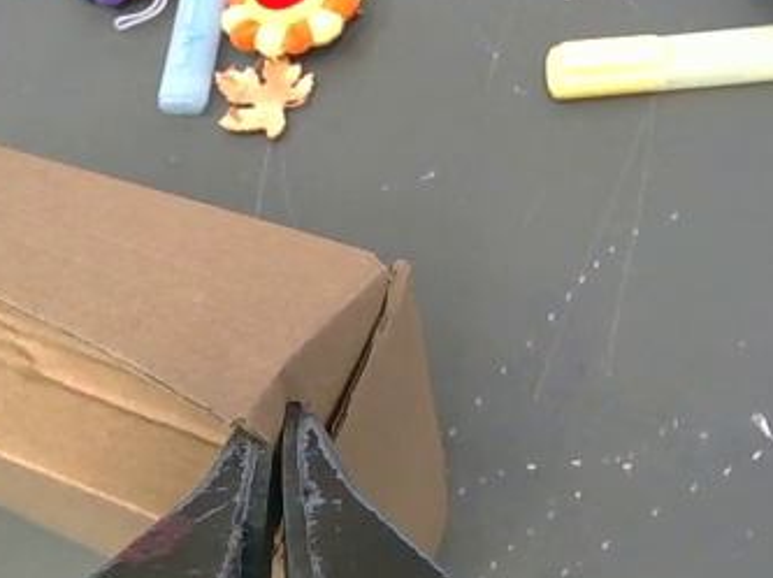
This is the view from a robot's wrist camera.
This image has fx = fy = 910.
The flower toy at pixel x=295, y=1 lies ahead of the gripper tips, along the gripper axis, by 29 cm.
